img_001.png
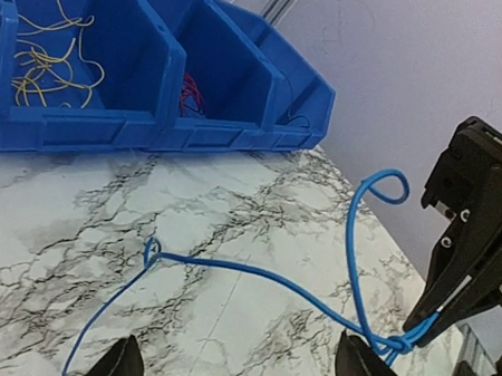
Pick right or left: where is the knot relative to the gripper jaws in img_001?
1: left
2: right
1
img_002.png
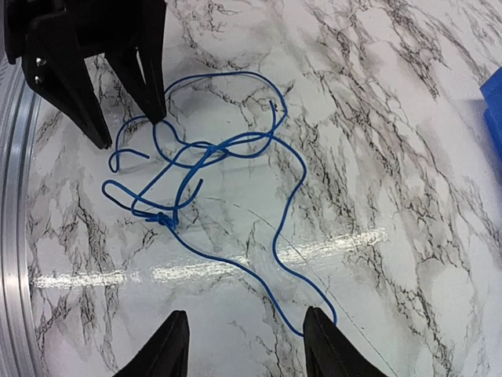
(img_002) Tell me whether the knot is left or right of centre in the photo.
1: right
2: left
2
